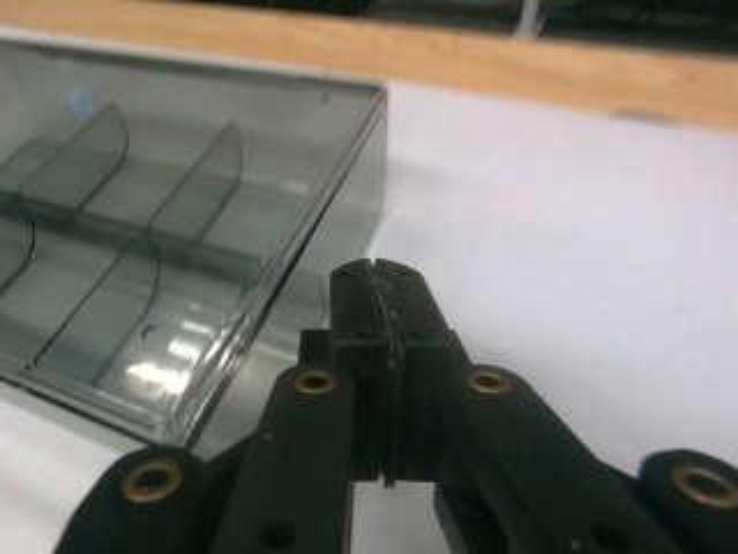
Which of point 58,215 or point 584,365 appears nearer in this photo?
point 584,365

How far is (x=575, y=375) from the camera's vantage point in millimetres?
148

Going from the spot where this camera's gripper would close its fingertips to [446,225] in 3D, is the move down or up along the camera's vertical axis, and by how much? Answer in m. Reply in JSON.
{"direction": "up", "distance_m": 0.025}

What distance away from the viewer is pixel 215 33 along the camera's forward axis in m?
0.34

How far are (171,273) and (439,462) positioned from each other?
0.427ft

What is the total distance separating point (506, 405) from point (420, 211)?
0.13 meters

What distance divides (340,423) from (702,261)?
16.0cm

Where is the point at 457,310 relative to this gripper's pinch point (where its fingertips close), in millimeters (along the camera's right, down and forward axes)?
(30, 4, 50)

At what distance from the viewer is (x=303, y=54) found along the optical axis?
0.31 m

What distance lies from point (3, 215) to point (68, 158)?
3.9 cm

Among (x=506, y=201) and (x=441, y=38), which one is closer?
(x=506, y=201)

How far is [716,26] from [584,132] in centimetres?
169.1

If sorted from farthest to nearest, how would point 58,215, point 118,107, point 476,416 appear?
point 118,107
point 58,215
point 476,416

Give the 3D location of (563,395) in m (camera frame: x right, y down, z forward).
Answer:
(0.054, 0.033, 0.144)

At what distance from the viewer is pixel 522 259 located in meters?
0.18

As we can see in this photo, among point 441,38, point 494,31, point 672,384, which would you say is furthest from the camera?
point 494,31

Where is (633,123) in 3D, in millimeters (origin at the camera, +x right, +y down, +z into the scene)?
(111, -65, 222)

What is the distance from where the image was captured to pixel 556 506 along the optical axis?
5.1 centimetres

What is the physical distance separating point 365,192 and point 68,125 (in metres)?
0.14

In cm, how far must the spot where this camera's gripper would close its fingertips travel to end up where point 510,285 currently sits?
7.4

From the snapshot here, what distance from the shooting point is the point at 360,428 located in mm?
77

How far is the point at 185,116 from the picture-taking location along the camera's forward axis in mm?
189

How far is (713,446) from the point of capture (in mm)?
135

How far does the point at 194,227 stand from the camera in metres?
0.18

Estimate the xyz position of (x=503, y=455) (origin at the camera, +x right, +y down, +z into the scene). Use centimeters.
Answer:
(1.5, 2.0, 5.8)

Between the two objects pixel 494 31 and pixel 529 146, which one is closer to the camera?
pixel 529 146

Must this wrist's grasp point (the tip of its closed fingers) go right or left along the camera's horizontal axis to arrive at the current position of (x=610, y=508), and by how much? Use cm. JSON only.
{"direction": "right", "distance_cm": 2.5}
